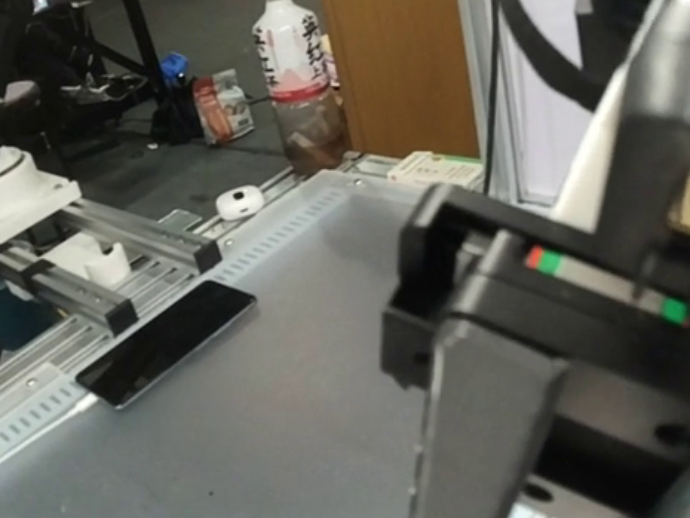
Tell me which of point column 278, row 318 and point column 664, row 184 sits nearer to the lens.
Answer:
point column 664, row 184
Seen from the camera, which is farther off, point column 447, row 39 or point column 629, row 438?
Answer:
point column 447, row 39
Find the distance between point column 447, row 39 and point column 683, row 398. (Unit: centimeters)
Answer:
139.0
